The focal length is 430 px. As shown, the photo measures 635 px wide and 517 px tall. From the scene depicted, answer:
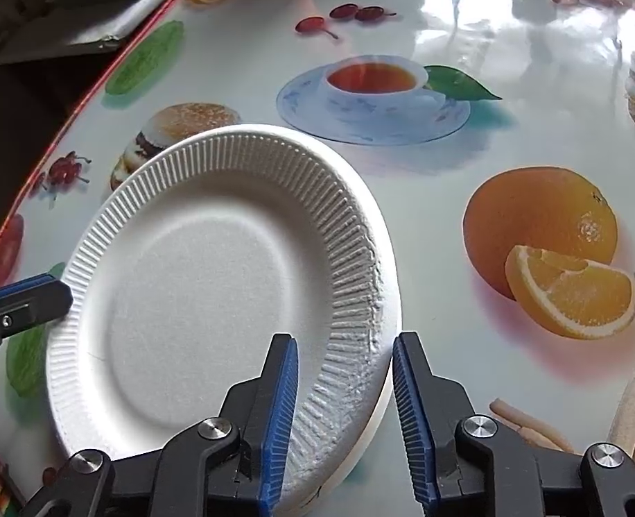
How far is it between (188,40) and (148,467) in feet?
1.079

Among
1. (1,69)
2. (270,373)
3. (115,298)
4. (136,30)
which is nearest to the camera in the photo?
(270,373)

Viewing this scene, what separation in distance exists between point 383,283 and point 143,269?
0.120 m

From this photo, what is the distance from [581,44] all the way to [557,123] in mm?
70

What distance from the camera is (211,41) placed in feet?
0.966

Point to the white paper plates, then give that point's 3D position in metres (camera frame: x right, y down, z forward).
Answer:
(203, 299), at (-0.047, 0.017, 0.172)

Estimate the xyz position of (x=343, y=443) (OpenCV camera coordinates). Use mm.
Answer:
(7, 53, 115)

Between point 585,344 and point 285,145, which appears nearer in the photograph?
point 585,344

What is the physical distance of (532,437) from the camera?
0.404 feet

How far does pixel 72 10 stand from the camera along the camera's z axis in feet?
1.793

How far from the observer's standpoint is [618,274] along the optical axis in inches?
5.28

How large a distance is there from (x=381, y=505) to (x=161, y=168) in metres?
0.175

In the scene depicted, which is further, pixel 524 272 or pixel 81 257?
pixel 81 257

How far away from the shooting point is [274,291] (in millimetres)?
159

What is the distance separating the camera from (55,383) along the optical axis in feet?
0.546

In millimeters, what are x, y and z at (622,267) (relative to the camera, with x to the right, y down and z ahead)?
(117, 5, 134)

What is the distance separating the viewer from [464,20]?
21.9cm

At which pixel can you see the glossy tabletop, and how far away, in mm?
(515, 56), 195 mm

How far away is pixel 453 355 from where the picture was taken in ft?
0.477
